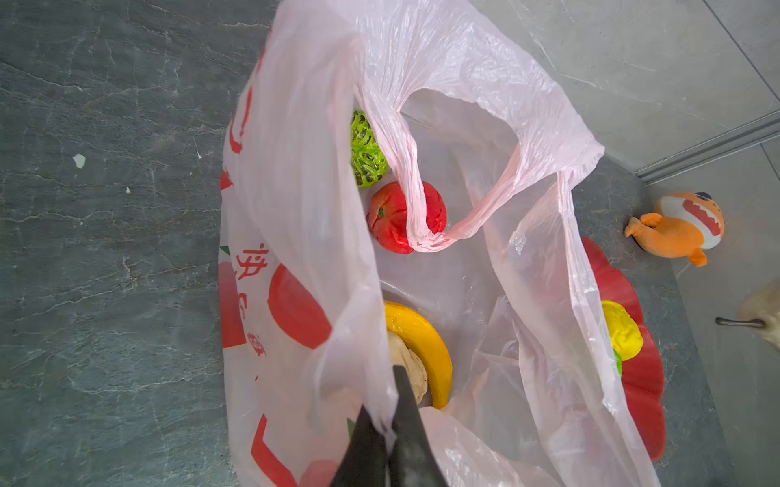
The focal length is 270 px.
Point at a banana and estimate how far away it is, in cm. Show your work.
Position in the image: (418, 333)
Opposite edges: (396, 303), (450, 393)
Span in the image = √((450 - 396)² + (393 - 303)²) = 105 px
True span ≈ 9.7 cm
Depth = focal length · true span / span in the image = 270 · 9.7 / 105 = 24.9 cm
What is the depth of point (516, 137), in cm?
15.6
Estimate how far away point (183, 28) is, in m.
0.258
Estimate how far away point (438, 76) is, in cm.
13.5
